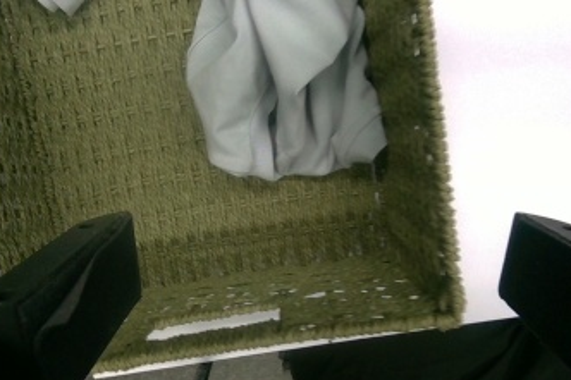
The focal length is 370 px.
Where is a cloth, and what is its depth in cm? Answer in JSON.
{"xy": [289, 95], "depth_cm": 21.3}
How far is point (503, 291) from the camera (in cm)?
9.2
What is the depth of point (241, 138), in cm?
24.1
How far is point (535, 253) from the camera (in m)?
0.080
